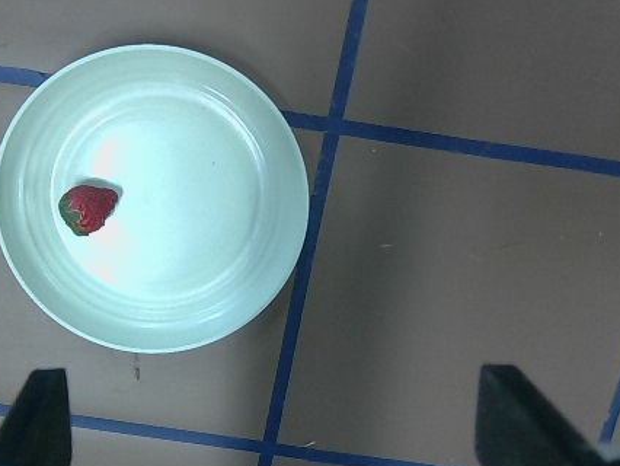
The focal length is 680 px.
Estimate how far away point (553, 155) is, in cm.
43.9
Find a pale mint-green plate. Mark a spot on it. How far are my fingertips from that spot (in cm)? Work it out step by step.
Where the fingertips would meet: pixel (271, 382), depth ≈ 15.9 cm
Pale mint-green plate: pixel (160, 124), depth ≈ 43.1 cm
Forward = object depth - fingertip depth = 43.1 - 15.9 = 27.2 cm
Right of the fingertips ≈ -5.1 cm
Down from the fingertips ≈ -9.7 cm
Straight-line distance = √(forward² + right² + down²) = √(27.2² + (-5.1)² + (-9.7)²) = 29.3 cm
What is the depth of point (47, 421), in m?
0.13
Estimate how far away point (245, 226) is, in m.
0.45
